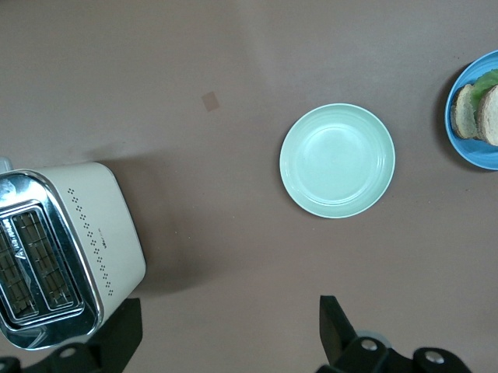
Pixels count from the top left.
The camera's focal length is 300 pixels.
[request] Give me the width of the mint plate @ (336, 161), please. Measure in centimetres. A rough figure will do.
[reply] 20 centimetres.
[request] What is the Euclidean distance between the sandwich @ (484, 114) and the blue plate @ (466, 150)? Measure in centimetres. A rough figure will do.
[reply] 7 centimetres.
